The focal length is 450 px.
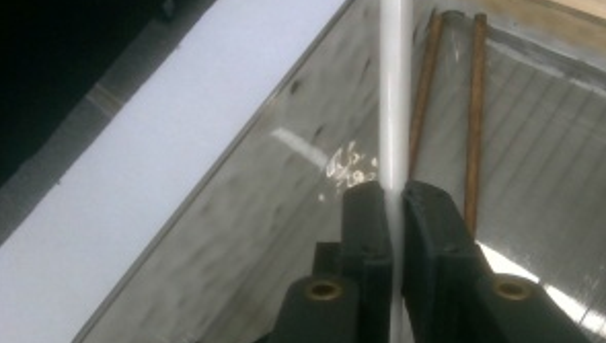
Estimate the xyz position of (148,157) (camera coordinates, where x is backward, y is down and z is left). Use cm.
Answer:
(-30.6, -0.9, 10.0)

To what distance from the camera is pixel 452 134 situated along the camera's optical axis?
0.236 metres

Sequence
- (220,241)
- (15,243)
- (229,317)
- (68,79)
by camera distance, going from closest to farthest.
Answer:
(220,241) < (229,317) < (15,243) < (68,79)

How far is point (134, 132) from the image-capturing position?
31.9cm

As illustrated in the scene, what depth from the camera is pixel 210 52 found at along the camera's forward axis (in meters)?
0.325

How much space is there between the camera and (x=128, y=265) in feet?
0.913

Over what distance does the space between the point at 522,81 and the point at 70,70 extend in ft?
3.763

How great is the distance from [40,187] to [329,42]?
46.13 inches

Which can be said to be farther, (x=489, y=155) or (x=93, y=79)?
(x=93, y=79)

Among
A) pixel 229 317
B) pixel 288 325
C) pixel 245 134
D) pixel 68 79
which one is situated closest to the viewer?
pixel 288 325

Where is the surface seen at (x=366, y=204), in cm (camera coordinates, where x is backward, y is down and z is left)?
(-8.4, 0.6, -1.2)

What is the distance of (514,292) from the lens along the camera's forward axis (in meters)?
0.063

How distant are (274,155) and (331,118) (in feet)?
0.137

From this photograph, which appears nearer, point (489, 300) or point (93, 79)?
point (489, 300)

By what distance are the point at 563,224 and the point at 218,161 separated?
0.161 m

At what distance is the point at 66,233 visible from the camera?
0.303 meters

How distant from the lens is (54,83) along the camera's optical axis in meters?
1.127

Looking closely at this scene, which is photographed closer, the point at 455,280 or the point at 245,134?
the point at 455,280

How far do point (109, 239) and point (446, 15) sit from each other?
0.249 metres

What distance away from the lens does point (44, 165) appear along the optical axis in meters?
1.193

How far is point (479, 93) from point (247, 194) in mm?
135

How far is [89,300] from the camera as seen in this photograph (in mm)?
277

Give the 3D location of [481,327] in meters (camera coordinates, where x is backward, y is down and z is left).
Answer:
(-0.061, 0.022, -0.026)
